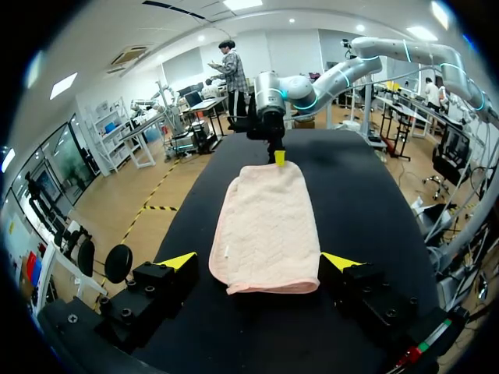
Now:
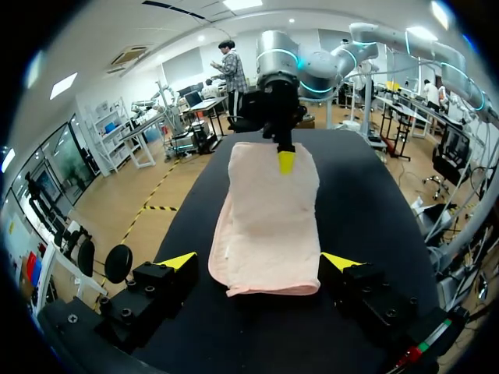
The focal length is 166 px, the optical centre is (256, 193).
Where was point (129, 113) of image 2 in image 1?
[129, 112]
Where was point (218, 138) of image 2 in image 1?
[218, 138]
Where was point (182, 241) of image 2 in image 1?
[182, 241]
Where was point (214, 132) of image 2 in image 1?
[214, 132]
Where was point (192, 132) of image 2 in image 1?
[192, 132]
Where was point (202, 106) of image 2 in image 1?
[202, 106]
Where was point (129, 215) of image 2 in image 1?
[129, 215]
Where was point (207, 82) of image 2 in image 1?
[207, 82]
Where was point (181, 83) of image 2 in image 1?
[181, 83]
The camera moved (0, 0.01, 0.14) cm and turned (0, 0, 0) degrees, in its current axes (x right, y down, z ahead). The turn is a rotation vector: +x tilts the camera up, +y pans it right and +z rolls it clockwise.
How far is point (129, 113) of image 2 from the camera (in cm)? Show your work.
Same point in image 1: (129, 112)
Lens distortion: too large to triangulate
Depth: about 278.5 cm
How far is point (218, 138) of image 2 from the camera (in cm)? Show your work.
Same point in image 1: (218, 138)
Lens distortion: small
Corrected for the turn = (218, 138) rotated by (0, 0, 0) degrees = (218, 138)
Disparity in x = 218 - 218 = 0 px, too small to triangulate
Depth: about 269.8 cm
